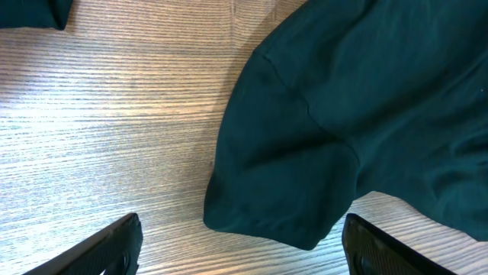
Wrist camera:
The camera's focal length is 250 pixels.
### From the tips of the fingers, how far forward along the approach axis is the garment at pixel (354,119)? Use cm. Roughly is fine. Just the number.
16

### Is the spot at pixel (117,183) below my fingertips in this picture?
no

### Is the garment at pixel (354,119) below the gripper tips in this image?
no

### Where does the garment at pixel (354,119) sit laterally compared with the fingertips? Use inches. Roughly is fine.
right 4

